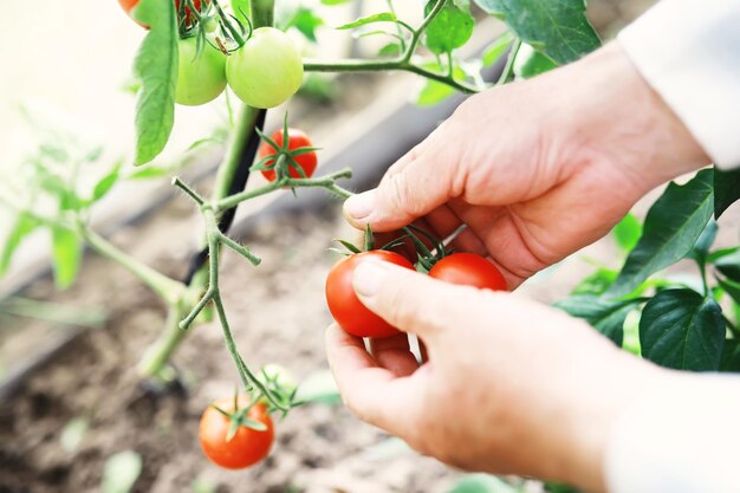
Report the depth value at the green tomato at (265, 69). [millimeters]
Approximately 453 mm.

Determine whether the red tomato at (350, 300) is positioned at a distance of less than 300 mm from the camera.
no

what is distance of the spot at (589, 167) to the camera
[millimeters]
The depth is 514 mm.

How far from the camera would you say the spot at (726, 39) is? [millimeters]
The camera is 474 mm from the spot at (726, 39).

